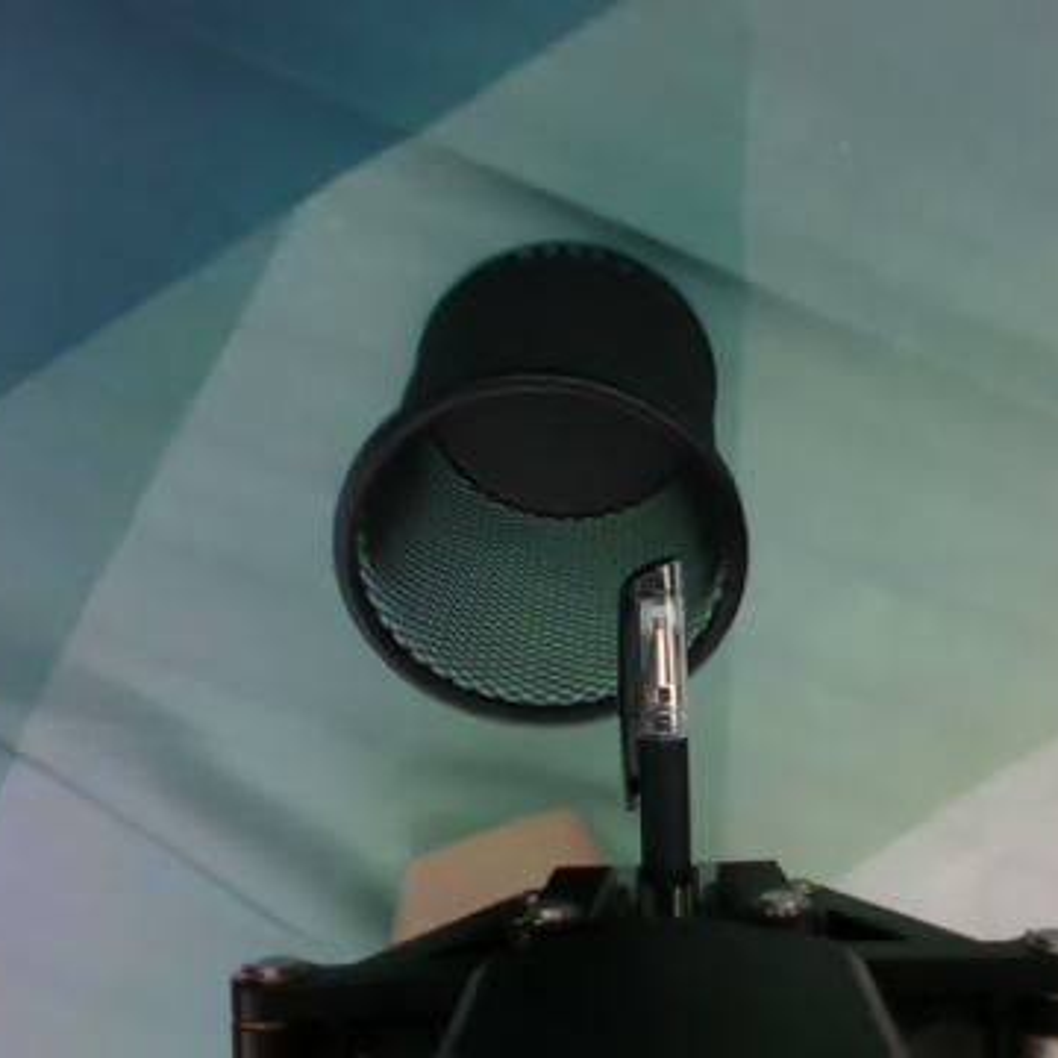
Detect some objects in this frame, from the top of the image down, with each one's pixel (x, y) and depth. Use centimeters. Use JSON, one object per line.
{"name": "black mesh pen holder", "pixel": [551, 439], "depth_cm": 37.5}
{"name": "beige block", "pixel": [465, 877], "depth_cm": 44.0}

